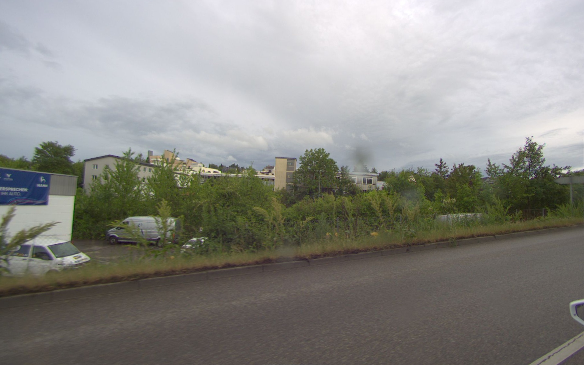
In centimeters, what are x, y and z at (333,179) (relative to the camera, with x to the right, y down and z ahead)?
(952, -121, 7175)

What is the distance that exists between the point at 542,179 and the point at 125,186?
3980cm

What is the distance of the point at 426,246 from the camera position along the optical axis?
7674 millimetres

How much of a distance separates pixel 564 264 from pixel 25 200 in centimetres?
2540

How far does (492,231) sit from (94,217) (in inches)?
1426

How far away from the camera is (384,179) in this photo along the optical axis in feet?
237

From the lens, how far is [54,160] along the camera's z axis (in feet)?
232

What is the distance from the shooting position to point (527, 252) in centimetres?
716

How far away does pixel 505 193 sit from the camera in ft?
87.8

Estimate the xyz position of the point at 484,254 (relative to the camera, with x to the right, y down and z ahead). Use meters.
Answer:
(4.38, 1.55, 6.89)

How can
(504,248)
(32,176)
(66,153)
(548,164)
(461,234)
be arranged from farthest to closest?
(66,153) → (548,164) → (32,176) → (461,234) → (504,248)

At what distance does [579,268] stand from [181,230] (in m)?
8.28

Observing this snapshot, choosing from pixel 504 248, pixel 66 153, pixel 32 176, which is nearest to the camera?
pixel 504 248

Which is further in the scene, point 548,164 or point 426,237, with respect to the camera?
point 548,164

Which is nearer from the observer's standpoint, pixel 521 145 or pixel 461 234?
pixel 461 234

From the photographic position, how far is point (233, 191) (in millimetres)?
28771

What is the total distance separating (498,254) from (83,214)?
35.8m

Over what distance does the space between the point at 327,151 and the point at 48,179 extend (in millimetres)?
56460

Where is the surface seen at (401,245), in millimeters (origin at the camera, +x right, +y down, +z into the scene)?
(2607, 1409, 7296)

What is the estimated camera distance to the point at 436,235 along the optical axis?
827cm

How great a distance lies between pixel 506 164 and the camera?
26596mm

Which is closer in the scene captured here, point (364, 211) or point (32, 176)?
point (32, 176)

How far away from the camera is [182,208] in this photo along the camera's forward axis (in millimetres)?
30346
